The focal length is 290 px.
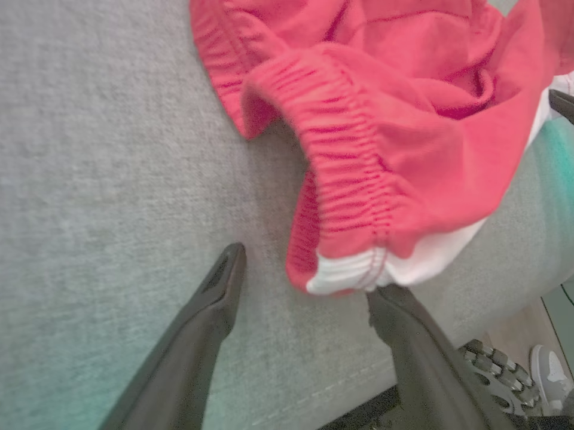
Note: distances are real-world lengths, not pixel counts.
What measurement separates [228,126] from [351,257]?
68 millimetres

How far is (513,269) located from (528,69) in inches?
5.40

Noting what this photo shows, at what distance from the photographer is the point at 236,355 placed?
0.101m

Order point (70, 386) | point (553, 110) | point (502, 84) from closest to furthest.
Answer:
point (70, 386) → point (502, 84) → point (553, 110)

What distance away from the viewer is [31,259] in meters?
0.077

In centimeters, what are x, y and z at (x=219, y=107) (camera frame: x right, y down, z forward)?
(-2.5, -4.0, 11.1)

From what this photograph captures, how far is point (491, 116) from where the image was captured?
0.117 meters

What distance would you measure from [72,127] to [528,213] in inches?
10.59

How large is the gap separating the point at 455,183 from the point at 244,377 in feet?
0.329

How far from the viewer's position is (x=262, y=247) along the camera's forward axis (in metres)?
0.107

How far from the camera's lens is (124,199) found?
0.090 meters

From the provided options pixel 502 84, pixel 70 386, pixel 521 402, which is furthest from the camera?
pixel 521 402

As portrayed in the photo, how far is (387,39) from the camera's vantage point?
128 mm

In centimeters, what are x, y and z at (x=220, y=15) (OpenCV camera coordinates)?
(-2.3, -6.8, 10.2)

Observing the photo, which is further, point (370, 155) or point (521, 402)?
point (521, 402)

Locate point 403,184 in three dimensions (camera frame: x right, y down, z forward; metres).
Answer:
(0.032, -0.008, 0.080)

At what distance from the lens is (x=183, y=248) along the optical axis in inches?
3.74

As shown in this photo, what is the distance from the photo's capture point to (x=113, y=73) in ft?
0.321

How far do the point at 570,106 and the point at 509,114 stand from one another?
144 mm

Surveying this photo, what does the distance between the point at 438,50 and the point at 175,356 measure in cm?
16.3

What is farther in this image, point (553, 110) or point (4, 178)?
point (553, 110)

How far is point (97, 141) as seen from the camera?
9.1 centimetres

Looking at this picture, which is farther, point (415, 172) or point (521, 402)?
point (521, 402)
